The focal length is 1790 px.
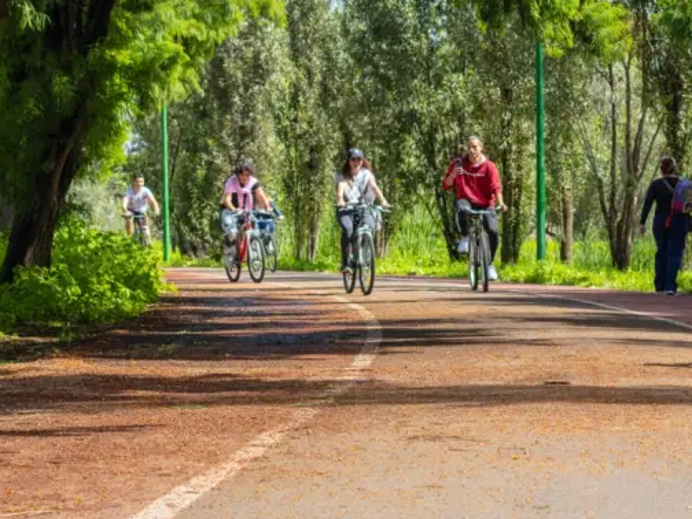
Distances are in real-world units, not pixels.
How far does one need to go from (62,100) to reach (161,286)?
7542mm

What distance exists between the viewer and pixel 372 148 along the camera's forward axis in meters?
50.7

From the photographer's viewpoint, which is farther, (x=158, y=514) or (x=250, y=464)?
(x=250, y=464)

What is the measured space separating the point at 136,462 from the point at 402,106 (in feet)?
134

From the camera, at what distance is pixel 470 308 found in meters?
20.9

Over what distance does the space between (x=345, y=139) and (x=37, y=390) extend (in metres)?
41.9

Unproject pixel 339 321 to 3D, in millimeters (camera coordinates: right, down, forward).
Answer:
(-65, 660, 18941)

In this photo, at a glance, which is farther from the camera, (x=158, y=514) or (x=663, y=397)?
(x=663, y=397)

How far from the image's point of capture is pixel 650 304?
2293 centimetres

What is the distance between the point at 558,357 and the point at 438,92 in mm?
34572

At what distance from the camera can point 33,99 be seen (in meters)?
21.4

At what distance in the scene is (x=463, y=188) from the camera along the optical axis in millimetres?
23221

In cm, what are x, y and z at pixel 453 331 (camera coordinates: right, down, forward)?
(101, 68, 1684)

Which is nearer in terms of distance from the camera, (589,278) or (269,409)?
(269,409)

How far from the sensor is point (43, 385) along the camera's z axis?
1303cm

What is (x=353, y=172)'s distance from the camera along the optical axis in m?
24.0

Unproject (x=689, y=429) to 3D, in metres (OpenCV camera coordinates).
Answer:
(1.78, 0.88, 9.24)

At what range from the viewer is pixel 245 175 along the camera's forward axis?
31.0 metres

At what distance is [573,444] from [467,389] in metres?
2.76

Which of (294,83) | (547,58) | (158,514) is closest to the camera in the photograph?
(158,514)

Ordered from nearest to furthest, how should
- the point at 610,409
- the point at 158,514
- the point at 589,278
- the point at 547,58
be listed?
the point at 158,514 < the point at 610,409 < the point at 589,278 < the point at 547,58

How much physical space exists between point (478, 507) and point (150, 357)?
27.7 feet

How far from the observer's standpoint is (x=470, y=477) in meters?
7.74
